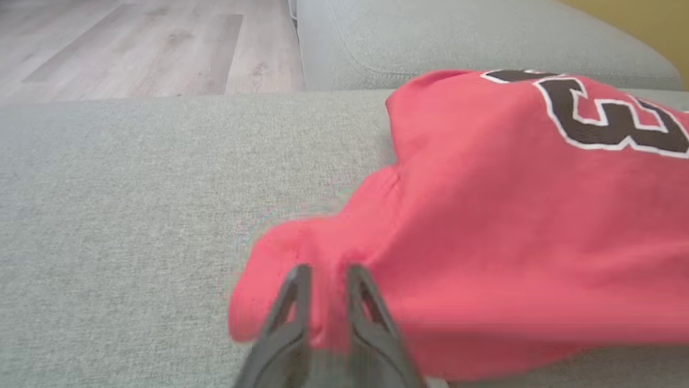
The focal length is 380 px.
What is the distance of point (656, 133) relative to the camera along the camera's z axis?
0.18 meters

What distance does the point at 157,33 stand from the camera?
5.808 ft

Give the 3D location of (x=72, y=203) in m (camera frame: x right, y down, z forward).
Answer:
(-0.154, 0.005, 0.208)

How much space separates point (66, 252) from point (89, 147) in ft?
0.37

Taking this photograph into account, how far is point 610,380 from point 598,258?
0.154 ft

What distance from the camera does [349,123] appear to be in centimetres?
29.5

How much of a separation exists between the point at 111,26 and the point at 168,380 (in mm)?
2202

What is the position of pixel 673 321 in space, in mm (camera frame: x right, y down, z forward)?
(113, 43, 127)

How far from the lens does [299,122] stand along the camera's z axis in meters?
0.29

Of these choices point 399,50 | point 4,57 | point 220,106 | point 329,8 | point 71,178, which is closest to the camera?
point 71,178

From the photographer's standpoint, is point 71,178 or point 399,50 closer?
point 71,178

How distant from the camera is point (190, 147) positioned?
259 mm

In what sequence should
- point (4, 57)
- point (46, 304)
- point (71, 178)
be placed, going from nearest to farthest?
point (46, 304) < point (71, 178) < point (4, 57)

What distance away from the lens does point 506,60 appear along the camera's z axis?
1.831ft

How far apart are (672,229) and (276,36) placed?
72.72 inches

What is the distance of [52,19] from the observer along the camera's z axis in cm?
194.1

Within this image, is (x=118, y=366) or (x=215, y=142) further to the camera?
(x=215, y=142)

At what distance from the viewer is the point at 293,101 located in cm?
33.6

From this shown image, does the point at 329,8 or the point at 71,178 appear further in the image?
the point at 329,8

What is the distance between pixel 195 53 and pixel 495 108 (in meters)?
1.63

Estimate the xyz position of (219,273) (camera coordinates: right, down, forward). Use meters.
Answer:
(-0.057, 0.036, 0.168)

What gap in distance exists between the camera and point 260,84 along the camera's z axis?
1.34 metres

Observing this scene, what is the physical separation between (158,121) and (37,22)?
2276 millimetres
